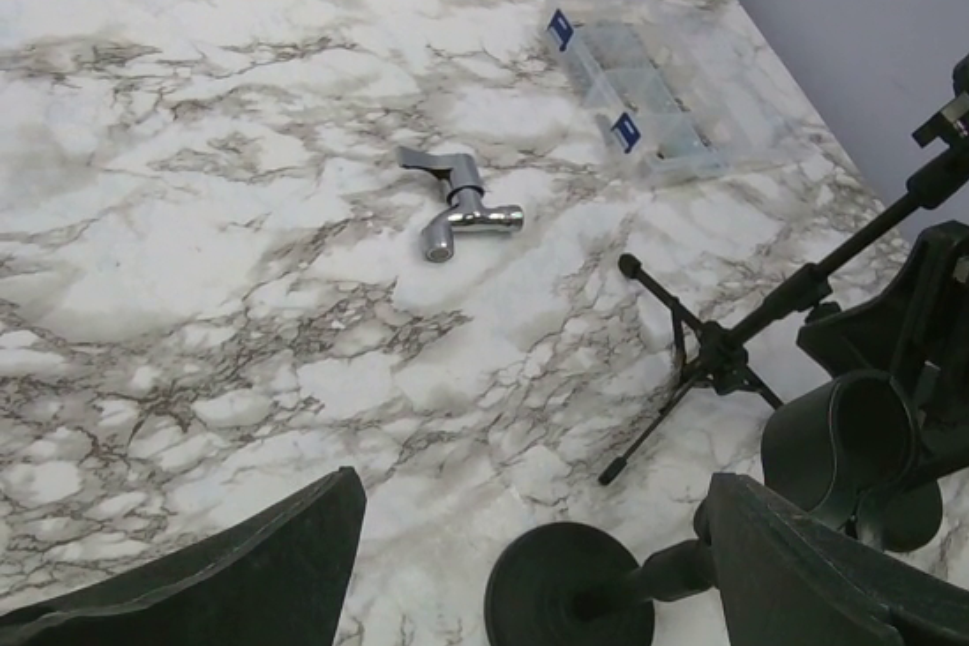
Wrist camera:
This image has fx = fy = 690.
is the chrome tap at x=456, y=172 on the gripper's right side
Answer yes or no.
no
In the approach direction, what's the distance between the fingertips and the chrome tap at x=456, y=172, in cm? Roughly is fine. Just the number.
37
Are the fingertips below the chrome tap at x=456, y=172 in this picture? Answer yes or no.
yes
